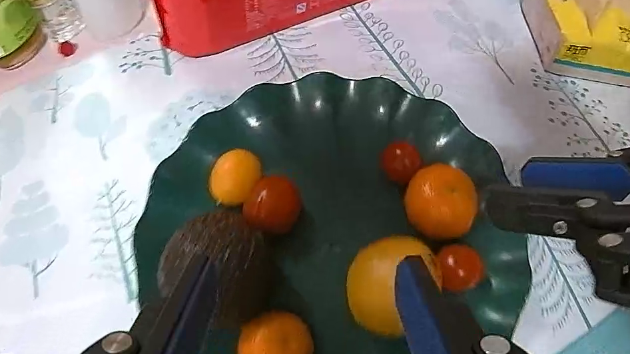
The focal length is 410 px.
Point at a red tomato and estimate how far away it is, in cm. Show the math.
Position in the image: (271, 208)
Endpoints: (251, 191), (297, 217)
Span in the image = sqrt((297 - 251)**2 + (217 - 191)**2) = 53 px
Real span ~ 3.1 cm
Depth = focal length * real span / span in the image = 410 * 3.1 / 53 = 24.0 cm
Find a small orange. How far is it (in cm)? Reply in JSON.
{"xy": [275, 349], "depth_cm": 18.6}
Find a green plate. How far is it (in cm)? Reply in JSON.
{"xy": [319, 130], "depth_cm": 29.0}
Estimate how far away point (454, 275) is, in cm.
21.5
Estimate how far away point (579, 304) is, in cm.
21.9
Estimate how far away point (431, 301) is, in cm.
9.3
